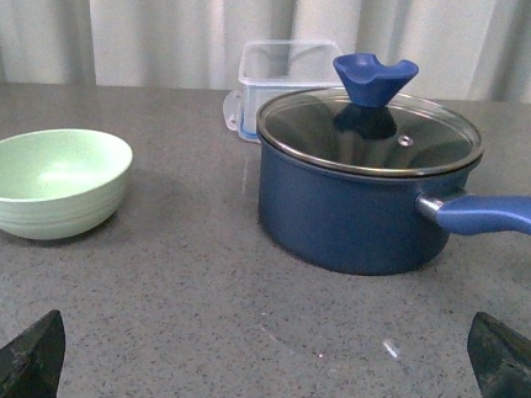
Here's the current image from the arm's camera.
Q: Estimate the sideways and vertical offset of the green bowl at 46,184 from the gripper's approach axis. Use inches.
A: You'd move 6.7 inches to the left and 5.3 inches down.
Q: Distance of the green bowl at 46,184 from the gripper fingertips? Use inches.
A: Around 15.7 inches, I'd say.
